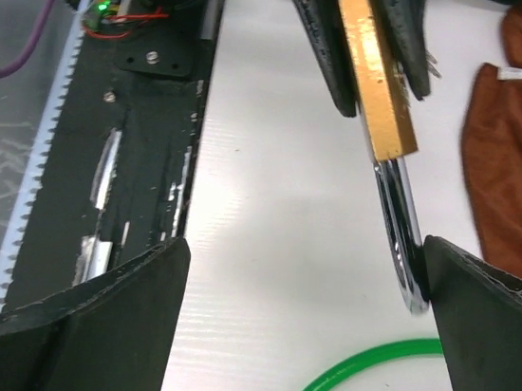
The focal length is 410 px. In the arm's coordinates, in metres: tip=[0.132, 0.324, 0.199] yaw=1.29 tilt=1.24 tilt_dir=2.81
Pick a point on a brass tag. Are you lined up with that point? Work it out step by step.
Brass tag: pixel (380, 79)
Where the gripper would land if lowered straight down: (273, 302)
Offset right in the image ≈ 0.016 m
Offset up in the image ≈ 0.039 m
Image right, in the arm's axes = (cos(yaw), sin(yaw)) = (cos(1.29), sin(1.29)) = (0.277, 0.961)
Image up, in the arm's axes = (-sin(yaw), cos(yaw)) = (-0.961, 0.277)
Move = offset right · image right + offset up · image up = 0.016 · (0.277, 0.961) + 0.039 · (-0.961, 0.277) = (-0.033, 0.026) m
Goal = tip + move = (0.132, 0.324) + (-0.033, 0.026) = (0.099, 0.350) m
Length of the move = √((-0.033)² + 0.026²) = 0.042 m
Lined up (within 0.02 m)? 0.042 ≥ 0.02, so no
